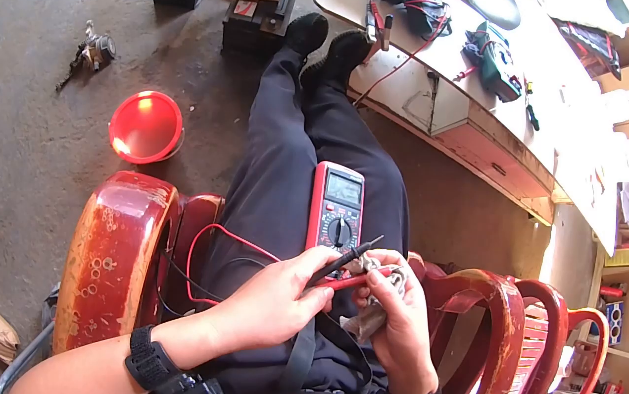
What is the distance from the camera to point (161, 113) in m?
0.705

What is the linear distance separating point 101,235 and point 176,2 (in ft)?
3.070

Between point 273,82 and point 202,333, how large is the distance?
0.604m

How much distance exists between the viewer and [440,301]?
22.92 inches

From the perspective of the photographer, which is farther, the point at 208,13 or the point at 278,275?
the point at 208,13

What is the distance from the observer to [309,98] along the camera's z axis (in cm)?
85.6

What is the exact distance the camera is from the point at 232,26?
2.563 ft

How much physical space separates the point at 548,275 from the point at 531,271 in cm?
24.3

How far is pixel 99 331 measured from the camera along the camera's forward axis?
213mm

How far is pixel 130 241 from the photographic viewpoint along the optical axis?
0.815ft

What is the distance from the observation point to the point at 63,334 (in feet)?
0.643

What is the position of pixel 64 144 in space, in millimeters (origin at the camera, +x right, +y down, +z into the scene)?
(-740, -185, 687)

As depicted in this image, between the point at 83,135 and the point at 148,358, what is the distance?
2.724 feet

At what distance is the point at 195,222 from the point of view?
0.501 meters

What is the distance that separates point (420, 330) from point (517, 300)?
0.317 meters

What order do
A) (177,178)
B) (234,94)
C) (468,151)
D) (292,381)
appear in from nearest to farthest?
(292,381) < (177,178) < (234,94) < (468,151)

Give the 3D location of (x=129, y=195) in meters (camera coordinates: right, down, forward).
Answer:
(-0.195, -0.005, 0.282)

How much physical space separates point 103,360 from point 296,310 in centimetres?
16.9

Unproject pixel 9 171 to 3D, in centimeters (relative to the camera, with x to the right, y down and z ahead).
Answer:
(-96.2, -12.0, 61.1)

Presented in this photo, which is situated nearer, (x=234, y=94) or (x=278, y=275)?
(x=278, y=275)

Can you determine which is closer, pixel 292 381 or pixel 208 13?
pixel 292 381

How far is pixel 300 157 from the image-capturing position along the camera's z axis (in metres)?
0.474

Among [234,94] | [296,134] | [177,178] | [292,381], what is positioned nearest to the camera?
[292,381]
